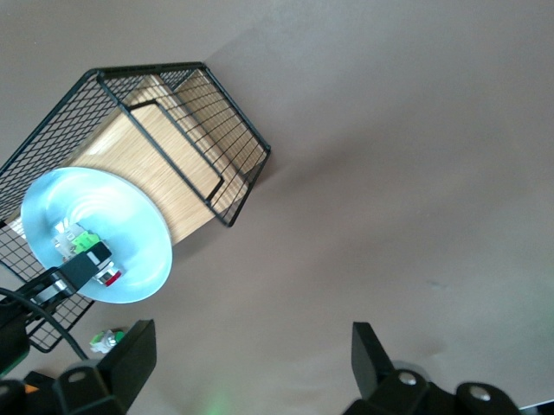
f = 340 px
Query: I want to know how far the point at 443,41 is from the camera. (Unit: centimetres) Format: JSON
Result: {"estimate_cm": 41.6}
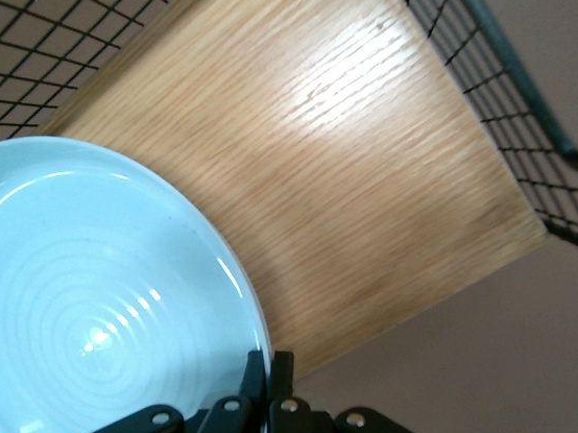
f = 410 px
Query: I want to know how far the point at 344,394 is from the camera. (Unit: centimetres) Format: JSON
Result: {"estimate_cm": 34.1}
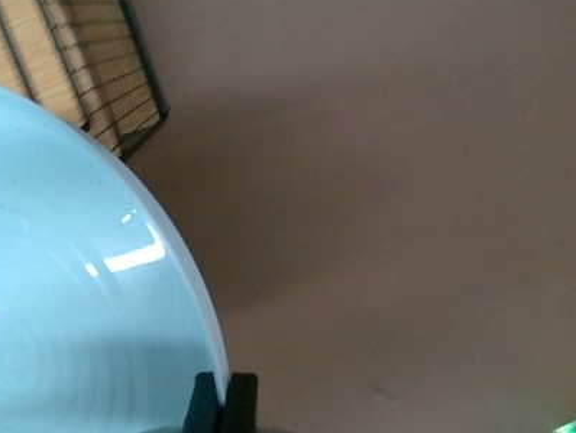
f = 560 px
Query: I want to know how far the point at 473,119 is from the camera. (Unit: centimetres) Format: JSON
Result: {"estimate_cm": 50.6}
